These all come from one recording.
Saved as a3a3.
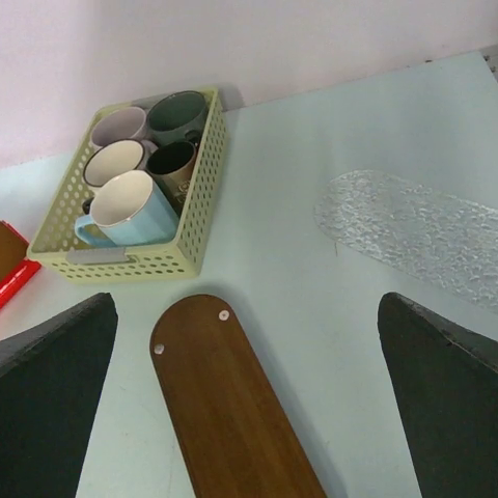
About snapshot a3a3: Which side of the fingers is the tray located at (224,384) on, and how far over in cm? left: 2.2 cm
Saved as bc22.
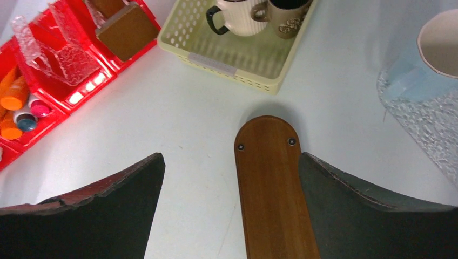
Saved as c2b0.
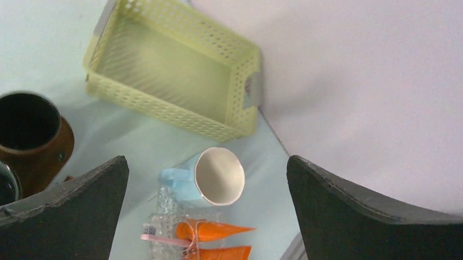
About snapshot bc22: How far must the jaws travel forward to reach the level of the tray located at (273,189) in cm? 6.9 cm
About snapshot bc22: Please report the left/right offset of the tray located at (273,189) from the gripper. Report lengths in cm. right: 6.3 cm
